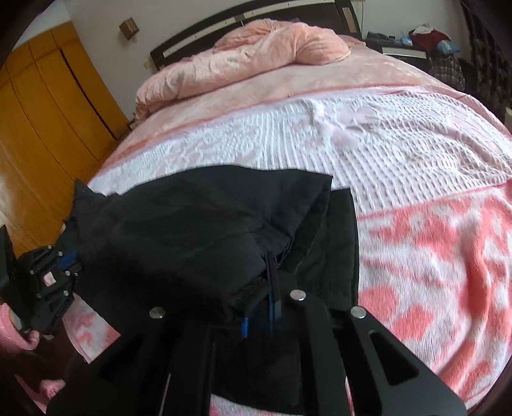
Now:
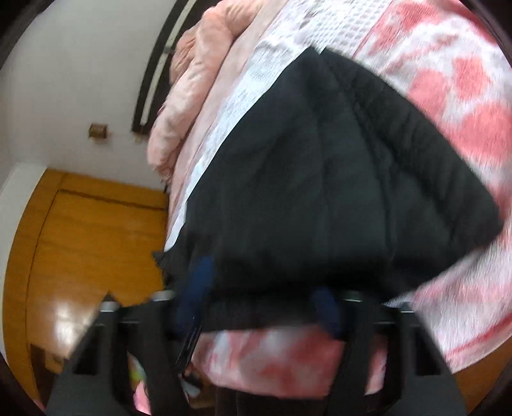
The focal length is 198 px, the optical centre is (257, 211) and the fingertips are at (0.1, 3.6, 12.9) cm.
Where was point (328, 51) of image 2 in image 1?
[348, 190]
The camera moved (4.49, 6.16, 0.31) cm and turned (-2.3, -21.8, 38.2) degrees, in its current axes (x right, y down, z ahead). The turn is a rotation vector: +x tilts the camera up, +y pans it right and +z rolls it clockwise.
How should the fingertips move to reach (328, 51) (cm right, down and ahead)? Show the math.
Match in image 1: (348, 190)
Lens distortion: too large to triangulate
Depth by eye ≈ 13.7 cm
Right of the camera ≈ 7.0 cm
Down from the camera ≈ -15.8 cm
From the fingertips = (right, down, depth) - fingertips = (7.0, -15.8, 13.7) - (0.1, 3.6, 12.9) = (6.9, -19.4, 0.8) cm
Between the fingers? no
